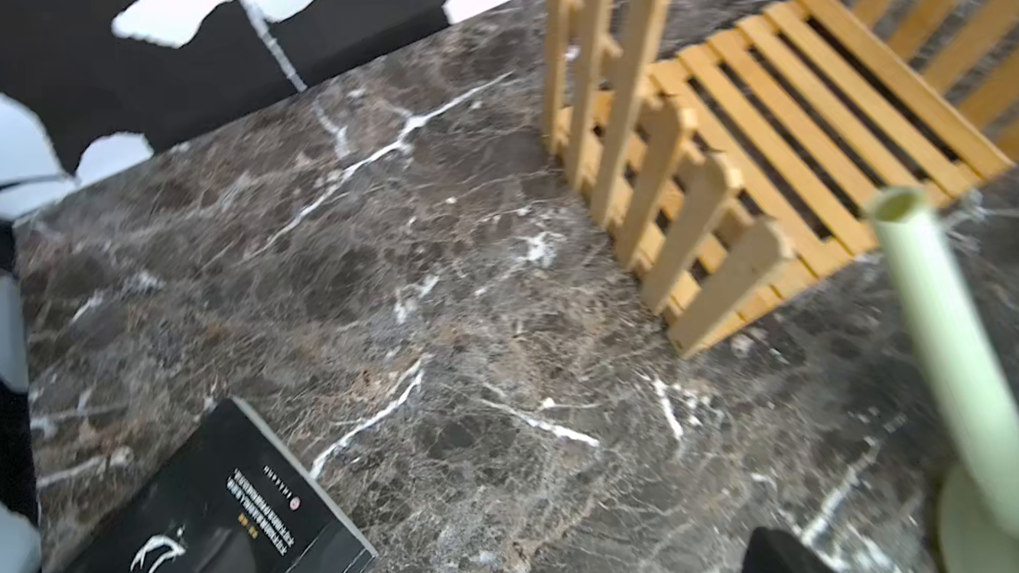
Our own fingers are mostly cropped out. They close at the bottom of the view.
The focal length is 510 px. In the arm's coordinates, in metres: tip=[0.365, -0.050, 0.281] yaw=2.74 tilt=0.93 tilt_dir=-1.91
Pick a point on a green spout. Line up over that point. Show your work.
Green spout: at (949, 357)
Spot straight below the gripper: (531, 537)
Gap right in the picture ≈ 0.177 m
Gap up in the picture ≈ 0.061 m
Picture right, in the arm's axes = (cos(yaw), sin(yaw)) = (cos(2.74), sin(2.74)) = (-0.920, 0.391)
Picture up, in the arm's axes = (-sin(yaw), cos(yaw)) = (-0.391, -0.920)
Move = gap right · picture right + gap up · picture up = 0.177 · (-0.920, 0.391) + 0.061 · (-0.391, -0.920) = (-0.187, 0.013) m
Target = tip + move = (0.365, -0.050) + (-0.187, 0.013) = (0.178, -0.037) m
Distance to move = √((-0.187)² + 0.013²) = 0.187 m
Lined up to begin with (within 0.02 m)? 0.187 ≥ 0.02, so no
